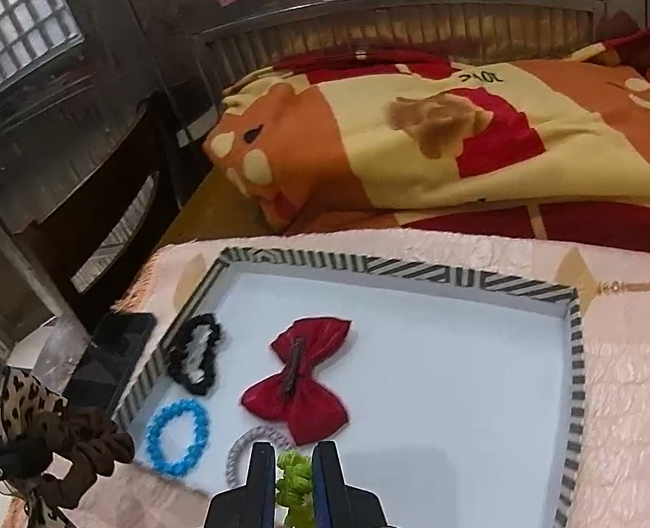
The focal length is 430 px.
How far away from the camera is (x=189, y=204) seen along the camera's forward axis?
601mm

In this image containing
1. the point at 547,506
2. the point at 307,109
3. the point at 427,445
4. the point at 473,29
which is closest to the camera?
the point at 547,506

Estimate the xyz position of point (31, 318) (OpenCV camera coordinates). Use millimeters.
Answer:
(-1482, 215, 1803)

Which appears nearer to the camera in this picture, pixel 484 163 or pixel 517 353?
pixel 517 353

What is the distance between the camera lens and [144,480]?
0.284 metres

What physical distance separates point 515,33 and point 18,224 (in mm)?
1232

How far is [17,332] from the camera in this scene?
1765 mm

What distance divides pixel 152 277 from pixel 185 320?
11.3cm

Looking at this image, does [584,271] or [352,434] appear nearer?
[352,434]

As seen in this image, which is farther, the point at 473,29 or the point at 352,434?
the point at 473,29

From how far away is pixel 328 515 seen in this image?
85mm

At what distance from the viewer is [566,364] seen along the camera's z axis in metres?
0.281

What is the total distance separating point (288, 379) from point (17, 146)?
91.5 centimetres

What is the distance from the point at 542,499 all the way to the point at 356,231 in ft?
0.914

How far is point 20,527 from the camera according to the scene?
0.256 m

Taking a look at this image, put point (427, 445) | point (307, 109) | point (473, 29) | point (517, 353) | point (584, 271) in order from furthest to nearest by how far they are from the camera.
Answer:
point (473, 29) > point (307, 109) > point (584, 271) > point (517, 353) > point (427, 445)

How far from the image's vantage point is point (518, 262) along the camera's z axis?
1.154 ft

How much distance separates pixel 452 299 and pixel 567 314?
10.0 cm

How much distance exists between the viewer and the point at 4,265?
164.8cm

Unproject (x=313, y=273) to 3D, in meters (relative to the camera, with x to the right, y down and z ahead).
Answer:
(-0.011, 0.008, 0.399)

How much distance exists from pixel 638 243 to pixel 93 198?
0.627m

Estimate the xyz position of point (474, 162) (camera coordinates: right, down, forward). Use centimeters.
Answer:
(13.6, -9.6, 37.1)

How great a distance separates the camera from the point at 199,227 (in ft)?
1.800
